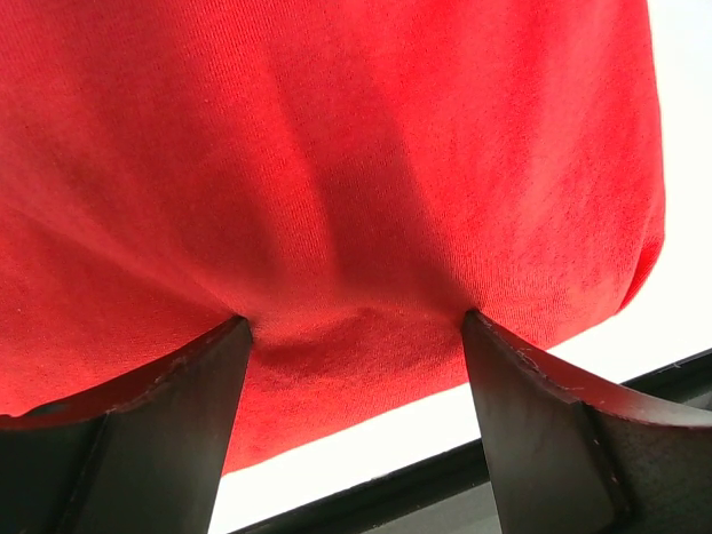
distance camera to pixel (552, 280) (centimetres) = 15.3
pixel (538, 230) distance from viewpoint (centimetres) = 14.6
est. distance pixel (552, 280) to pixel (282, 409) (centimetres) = 10.6
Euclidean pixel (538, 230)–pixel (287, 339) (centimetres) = 9.1
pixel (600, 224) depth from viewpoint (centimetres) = 15.1
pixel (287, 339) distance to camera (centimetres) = 14.8
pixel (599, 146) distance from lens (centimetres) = 14.1
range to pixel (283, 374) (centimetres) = 15.3
